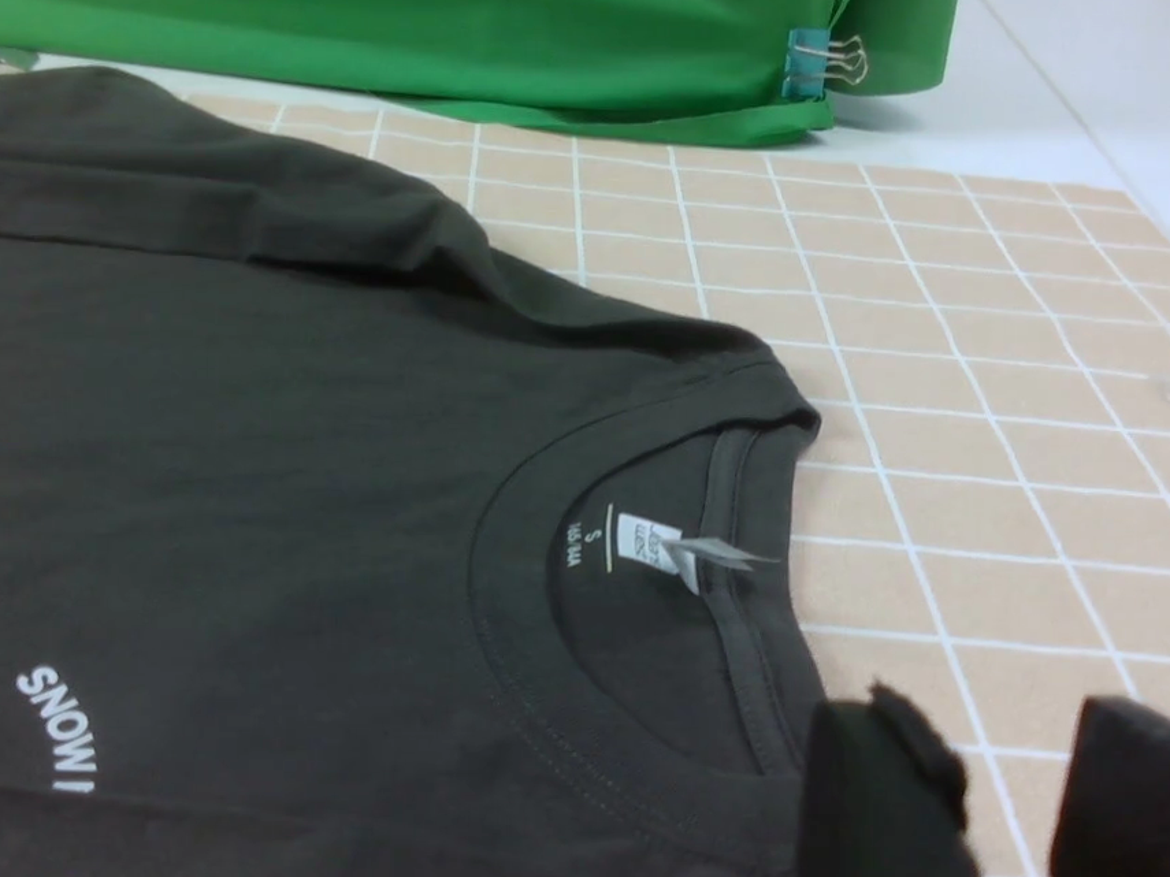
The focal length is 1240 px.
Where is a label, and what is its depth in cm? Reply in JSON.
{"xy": [643, 535], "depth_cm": 36.2}
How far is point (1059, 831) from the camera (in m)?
0.123
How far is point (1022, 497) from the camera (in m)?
0.403
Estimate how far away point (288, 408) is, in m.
0.395
